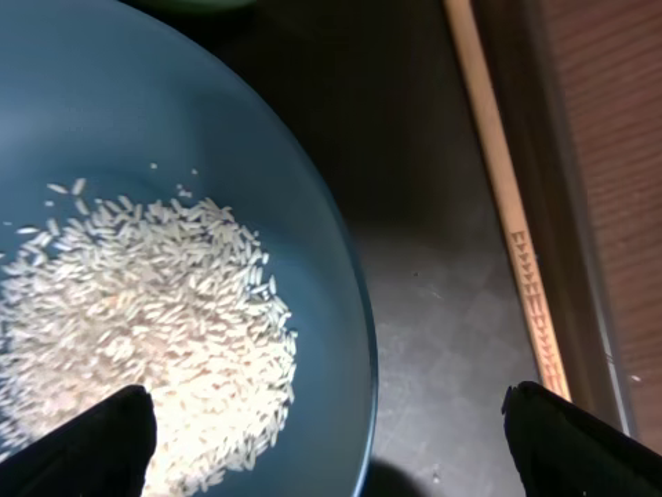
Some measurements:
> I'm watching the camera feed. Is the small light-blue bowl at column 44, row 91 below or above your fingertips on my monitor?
above
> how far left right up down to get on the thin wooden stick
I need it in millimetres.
58 millimetres right / 32 millimetres up
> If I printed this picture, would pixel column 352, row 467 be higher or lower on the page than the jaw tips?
lower
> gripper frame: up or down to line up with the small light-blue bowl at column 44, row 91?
up
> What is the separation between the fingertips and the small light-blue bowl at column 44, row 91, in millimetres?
about 128 millimetres
